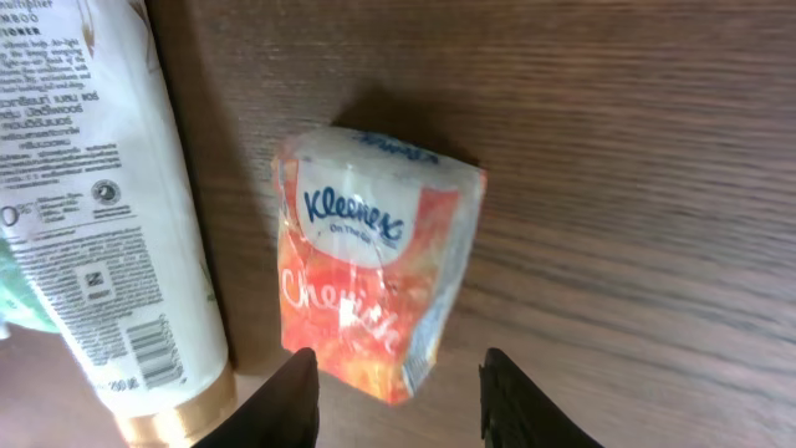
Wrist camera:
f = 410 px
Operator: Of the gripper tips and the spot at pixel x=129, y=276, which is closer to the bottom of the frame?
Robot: The gripper tips.
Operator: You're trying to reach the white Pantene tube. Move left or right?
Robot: Left.
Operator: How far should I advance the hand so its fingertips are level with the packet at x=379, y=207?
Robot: 0.018 meters.
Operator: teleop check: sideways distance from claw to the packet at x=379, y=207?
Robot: Left: 0.003 meters.
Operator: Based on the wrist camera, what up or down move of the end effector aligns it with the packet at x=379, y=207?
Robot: Up: 0.034 meters.
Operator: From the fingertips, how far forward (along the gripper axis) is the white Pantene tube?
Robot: 0.044 meters.
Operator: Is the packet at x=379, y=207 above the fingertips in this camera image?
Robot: Yes.
